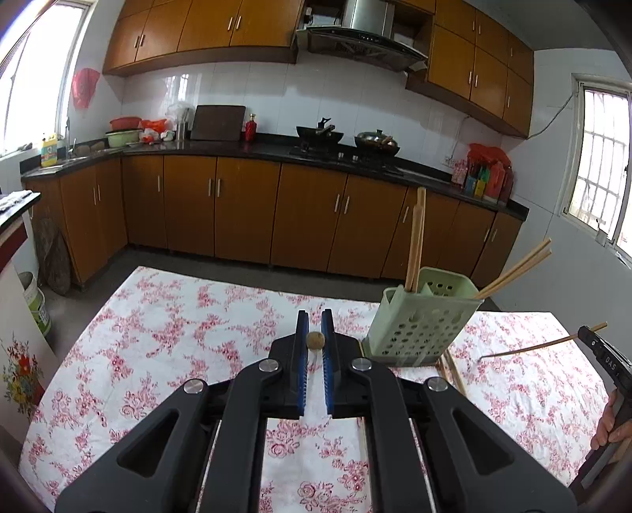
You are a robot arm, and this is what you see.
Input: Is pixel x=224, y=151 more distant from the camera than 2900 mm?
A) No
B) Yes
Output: A
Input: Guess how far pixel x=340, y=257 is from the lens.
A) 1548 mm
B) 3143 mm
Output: A
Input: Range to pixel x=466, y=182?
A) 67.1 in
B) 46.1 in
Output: A
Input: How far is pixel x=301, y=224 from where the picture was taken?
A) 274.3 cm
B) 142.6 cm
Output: B
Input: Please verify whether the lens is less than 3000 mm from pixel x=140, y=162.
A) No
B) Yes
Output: B
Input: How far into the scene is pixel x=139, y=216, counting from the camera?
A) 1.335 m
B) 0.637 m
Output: A
